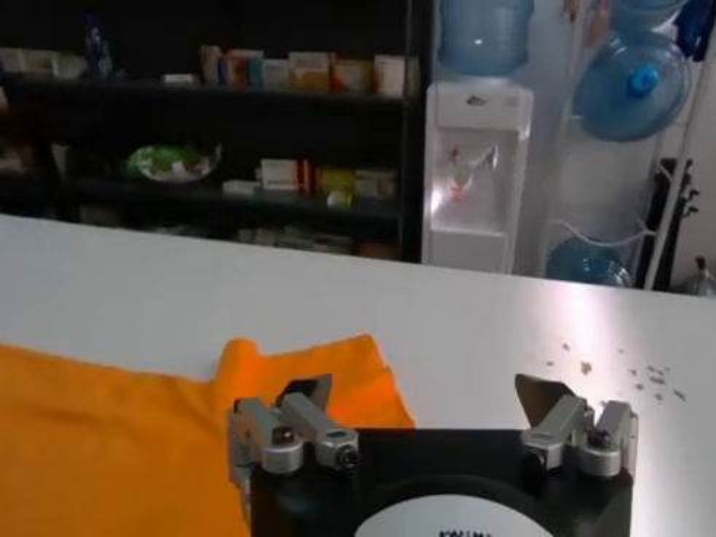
If I'm looking through this camera, how far away is the surface at (325, 82)?
A: 2.88 meters
B: 1.69 meters
B

The shirt located at (92, 423) vs the surface at (353, 186): is the first one farther from the camera?
A: Yes
B: No
B

So how far away from us is the surface at (658, 178) in this picture?
A: 6.72 meters
B: 3.18 meters
C: 1.51 meters
C

From where this photo was taken, how far away is the surface at (514, 123)?
A: 6.07 meters
B: 2.82 meters
C: 1.31 meters
C

As seen in the photo, which lies farther from the camera: the surface at (203, 63) or the surface at (569, 349)?
A: the surface at (203, 63)
B: the surface at (569, 349)
A

Let me check the distance from the shirt located at (92, 423) to the surface at (658, 178).
A: 0.45 meters
B: 0.87 meters
C: 1.71 meters
D: 0.23 meters
C

Estimate how far from the lens the surface at (153, 53) is.
A: 1.97 meters
B: 1.15 meters
C: 5.73 meters
D: 3.36 meters
A

